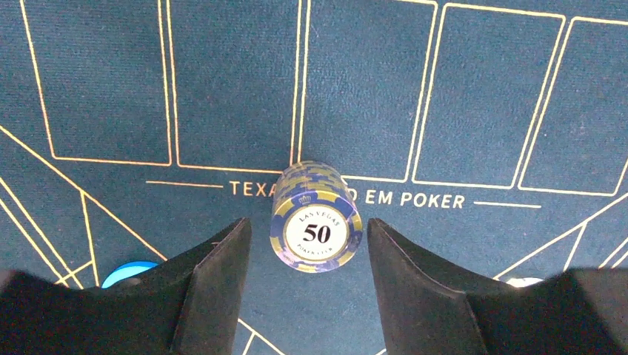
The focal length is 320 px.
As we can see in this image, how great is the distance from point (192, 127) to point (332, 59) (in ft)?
0.253

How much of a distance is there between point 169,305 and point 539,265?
221mm

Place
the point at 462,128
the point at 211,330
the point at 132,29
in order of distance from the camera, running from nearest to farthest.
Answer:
the point at 211,330
the point at 132,29
the point at 462,128

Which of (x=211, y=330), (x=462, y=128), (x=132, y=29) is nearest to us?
(x=211, y=330)

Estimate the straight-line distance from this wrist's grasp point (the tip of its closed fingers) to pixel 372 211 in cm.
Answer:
4.7

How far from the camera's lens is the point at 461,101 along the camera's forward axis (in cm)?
16.2

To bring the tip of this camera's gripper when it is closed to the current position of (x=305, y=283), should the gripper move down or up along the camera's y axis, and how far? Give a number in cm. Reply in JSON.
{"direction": "down", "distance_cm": 4.5}

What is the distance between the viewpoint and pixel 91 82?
151mm

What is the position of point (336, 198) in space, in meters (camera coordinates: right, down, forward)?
(0.009, 0.007, 0.131)

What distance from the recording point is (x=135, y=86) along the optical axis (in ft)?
0.501

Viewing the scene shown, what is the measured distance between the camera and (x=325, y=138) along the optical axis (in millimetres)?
166

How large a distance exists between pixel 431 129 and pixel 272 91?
0.277 feet

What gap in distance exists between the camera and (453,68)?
157 mm

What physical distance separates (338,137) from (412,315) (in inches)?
4.01

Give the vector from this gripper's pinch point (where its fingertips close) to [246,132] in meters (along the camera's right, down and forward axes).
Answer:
(-0.033, -0.043, 0.013)

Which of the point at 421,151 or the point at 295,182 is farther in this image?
the point at 421,151

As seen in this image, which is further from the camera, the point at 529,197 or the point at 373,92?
the point at 529,197

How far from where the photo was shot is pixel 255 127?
0.162 metres

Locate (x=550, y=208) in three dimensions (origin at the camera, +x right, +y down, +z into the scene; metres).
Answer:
(0.139, 0.016, 0.186)

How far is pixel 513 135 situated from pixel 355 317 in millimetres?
144

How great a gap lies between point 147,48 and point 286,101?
0.226 feet

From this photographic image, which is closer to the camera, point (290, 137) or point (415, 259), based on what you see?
point (415, 259)

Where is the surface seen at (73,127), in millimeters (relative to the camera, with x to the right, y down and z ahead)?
(-121, -27, 158)

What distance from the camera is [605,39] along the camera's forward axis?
0.155 metres

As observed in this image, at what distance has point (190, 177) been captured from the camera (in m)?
0.169

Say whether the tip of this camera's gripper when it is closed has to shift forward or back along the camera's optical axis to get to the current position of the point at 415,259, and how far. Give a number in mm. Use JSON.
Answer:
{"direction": "back", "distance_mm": 57}

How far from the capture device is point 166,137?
0.162 metres
